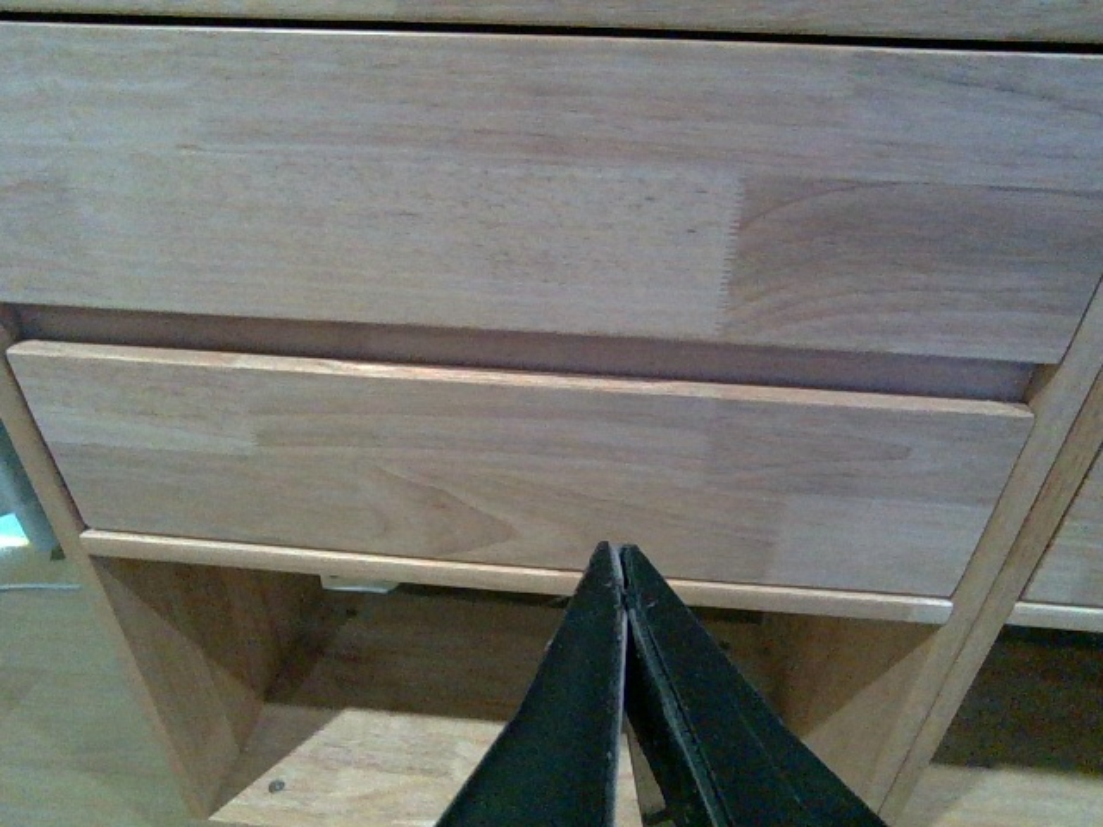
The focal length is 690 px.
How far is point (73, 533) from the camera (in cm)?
44.3
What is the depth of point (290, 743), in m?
0.701
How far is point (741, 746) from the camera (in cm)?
6.3
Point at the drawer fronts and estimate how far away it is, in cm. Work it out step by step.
Position in the image: (519, 467)
Endpoints: (52, 452), (990, 514)
Size in the image = sqrt((990 - 52)^2 + (514 - 452)^2) = 940 px
Actual size: about 54.5 cm
Distance from the camera = focal length * actual size / size in the image = 690 * 54.5 / 940 = 40.0 cm
